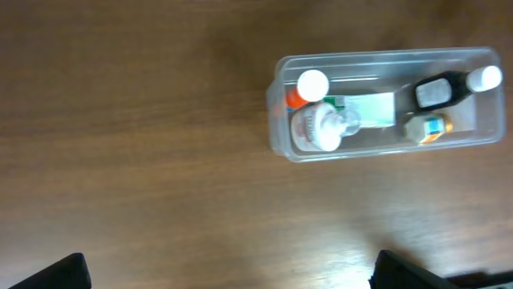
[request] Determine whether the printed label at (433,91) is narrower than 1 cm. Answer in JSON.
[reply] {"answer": false}
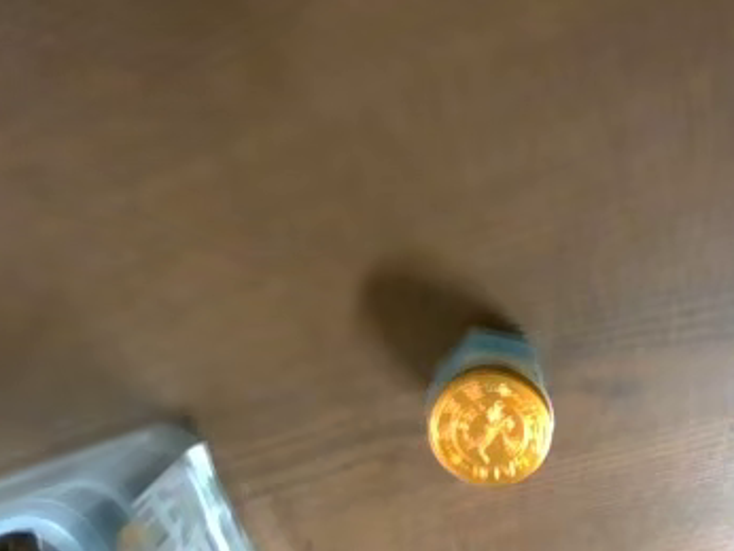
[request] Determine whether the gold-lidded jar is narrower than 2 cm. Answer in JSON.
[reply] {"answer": false}
